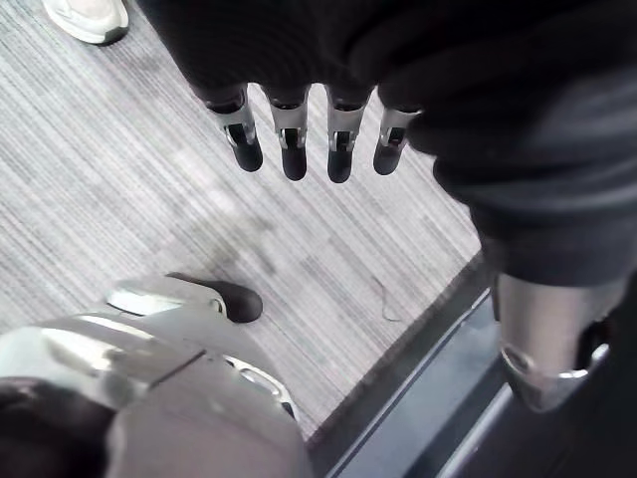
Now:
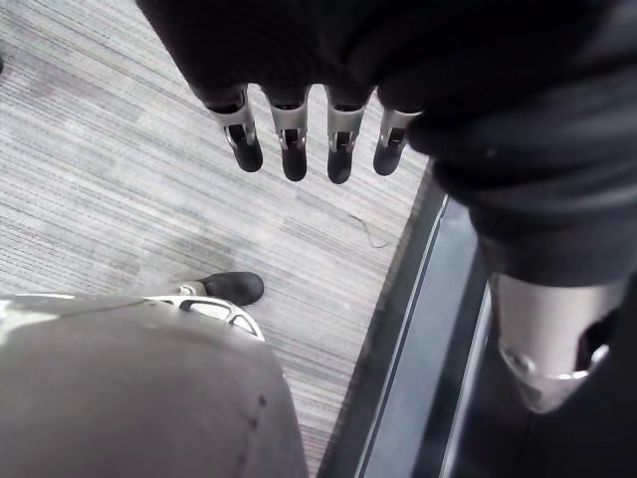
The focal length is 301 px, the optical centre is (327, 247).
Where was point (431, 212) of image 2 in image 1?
[456, 310]
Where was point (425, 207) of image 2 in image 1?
[453, 300]
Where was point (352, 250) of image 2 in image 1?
[362, 312]
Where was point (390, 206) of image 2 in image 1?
[418, 284]
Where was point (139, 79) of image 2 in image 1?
hidden
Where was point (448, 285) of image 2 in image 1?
[443, 394]
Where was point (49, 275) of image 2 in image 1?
[82, 223]
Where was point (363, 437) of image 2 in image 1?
out of view
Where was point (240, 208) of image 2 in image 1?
[272, 229]
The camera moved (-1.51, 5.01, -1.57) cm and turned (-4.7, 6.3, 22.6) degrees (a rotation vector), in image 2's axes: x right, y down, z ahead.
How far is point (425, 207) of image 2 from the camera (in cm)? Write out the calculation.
Same point in image 1: (453, 300)
Lens distortion: small
Corrected for the turn = (453, 300) rotated by (4.7, -6.3, -22.6) degrees = (421, 230)
Disparity in y = 230 − 207 = 23 px
Pixels from centre = 230 − 247 = -17 px
Depth = (focal length × move down − pixels from centre × move ahead) / disparity = (301 × 5.01 − (-17) × (-1.57)) / 23 = (1508.01 − 26.69) / 23 = 1481.32 / 23 = 64.4 cm
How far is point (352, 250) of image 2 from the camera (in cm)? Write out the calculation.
Same point in image 1: (362, 312)
Lens distortion: small
Corrected for the turn = (362, 312) rotated by (4.7, -6.3, -22.6) degrees = (346, 275)
Disparity in y = 275 − 250 = 25 px
Pixels from centre = 275 − 247 = 28 px
Depth = (focal length × move down − pixels from centre × move ahead) / disparity = (301 × 5.01 − 28 × (-1.57)) / 25 = (1508.01 − (-43.96)) / 25 = 1551.97 / 25 = 62.1 cm
